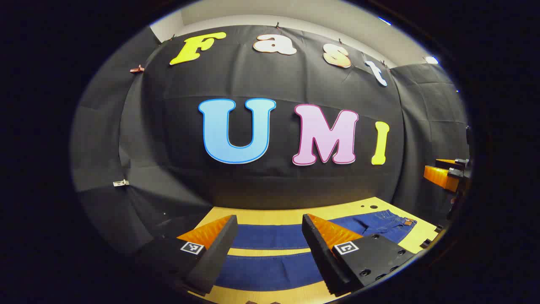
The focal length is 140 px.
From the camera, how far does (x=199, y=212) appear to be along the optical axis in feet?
2.124

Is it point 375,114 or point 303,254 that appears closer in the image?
point 303,254

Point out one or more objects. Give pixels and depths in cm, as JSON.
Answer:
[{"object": "table", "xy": [270, 215], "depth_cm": 64.9}]

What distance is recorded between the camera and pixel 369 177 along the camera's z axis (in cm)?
67.9

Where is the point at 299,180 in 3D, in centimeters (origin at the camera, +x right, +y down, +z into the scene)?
(15.2, 15.1, 65.8)

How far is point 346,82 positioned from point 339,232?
897 millimetres

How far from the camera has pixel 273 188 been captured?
664 millimetres

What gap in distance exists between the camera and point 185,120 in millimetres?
558

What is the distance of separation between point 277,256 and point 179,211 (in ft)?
1.976

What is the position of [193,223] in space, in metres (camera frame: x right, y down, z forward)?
(-0.404, 0.415, 0.550)

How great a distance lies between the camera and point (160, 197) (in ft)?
1.736

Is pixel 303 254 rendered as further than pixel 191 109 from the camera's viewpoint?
No

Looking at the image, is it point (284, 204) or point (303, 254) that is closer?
point (303, 254)

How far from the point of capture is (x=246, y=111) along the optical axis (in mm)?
575

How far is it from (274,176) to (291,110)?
368 mm

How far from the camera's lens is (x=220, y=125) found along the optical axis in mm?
568

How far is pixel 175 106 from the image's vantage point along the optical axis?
54.4cm

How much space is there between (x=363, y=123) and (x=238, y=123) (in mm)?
683
